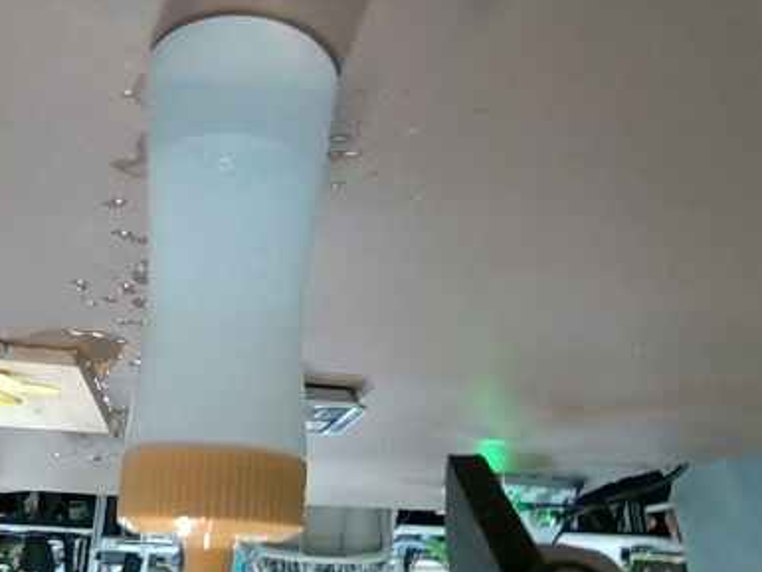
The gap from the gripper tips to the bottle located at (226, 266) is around 72mm.
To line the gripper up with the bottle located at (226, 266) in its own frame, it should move 2mm to the left and 29mm up.
